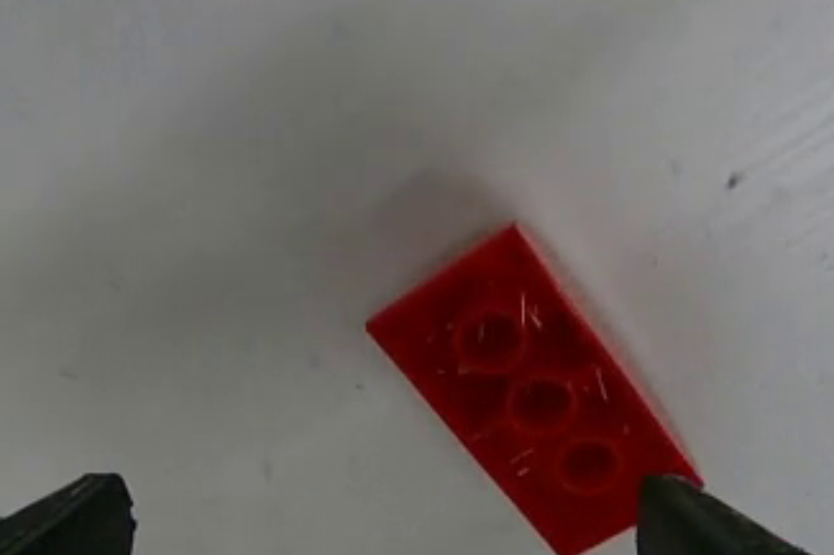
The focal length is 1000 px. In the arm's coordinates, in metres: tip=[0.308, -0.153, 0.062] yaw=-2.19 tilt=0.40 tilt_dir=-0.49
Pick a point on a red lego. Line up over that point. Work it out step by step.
Red lego: at (489, 336)
Where the gripper would land: (398, 349)
Error right in the picture ≈ 0.017 m
Error up in the picture ≈ 0.013 m
Picture right, in the arm's axes = (cos(yaw), sin(yaw)) = (cos(-2.19), sin(-2.19)) = (-0.580, -0.814)
Picture up, in the arm's axes = (-sin(yaw), cos(yaw)) = (0.814, -0.580)
Move = error right × picture right + error up × picture up = 0.017 × (-0.580, -0.814) + 0.013 × (0.814, -0.580) = (0.001, -0.021) m
New position = tip + move = (0.308, -0.153) + (0.001, -0.021) = (0.309, -0.174) m
Distance to move = √(0.001² + (-0.021)²) = 0.021 m
Lined up already (within 0.02 m)? 0.021 ≥ 0.02, so no
